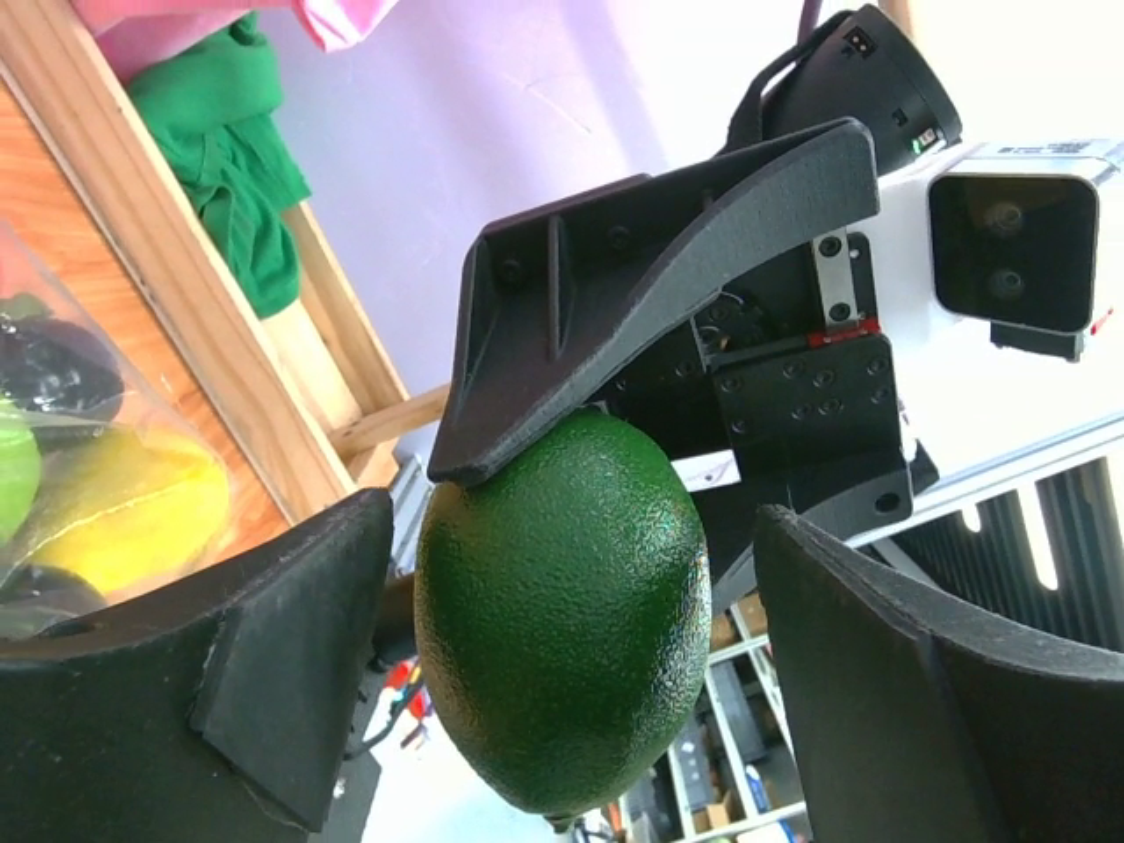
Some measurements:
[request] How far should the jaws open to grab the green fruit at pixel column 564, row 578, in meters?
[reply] Best guess: 0.060m.
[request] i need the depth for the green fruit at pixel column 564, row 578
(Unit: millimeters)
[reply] That's 121mm.
